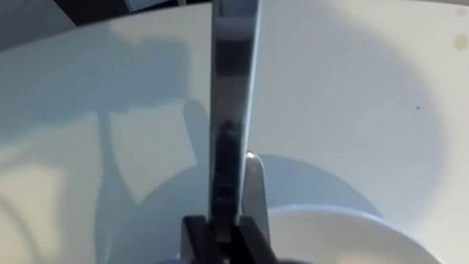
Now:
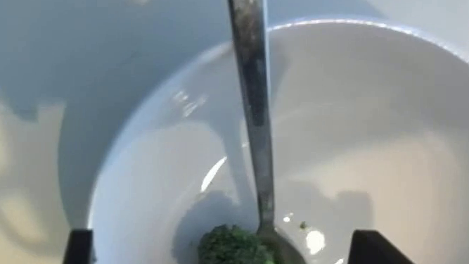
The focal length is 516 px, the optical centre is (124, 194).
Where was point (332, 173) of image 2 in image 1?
out of view
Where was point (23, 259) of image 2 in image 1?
out of view
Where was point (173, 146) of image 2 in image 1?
out of view
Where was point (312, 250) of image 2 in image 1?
out of view
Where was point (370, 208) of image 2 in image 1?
out of view
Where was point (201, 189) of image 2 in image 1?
out of view
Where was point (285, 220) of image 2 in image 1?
out of view
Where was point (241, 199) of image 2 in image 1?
out of view
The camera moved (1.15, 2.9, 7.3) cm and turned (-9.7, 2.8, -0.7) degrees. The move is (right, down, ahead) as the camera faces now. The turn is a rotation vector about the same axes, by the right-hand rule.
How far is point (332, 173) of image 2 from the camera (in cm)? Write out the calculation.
Match in image 1: out of view, so can't triangulate
Estimated depth ~ 25.2 cm
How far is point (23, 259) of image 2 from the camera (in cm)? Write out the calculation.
Match in image 1: out of view, so can't triangulate
Estimated depth ~ 27.3 cm
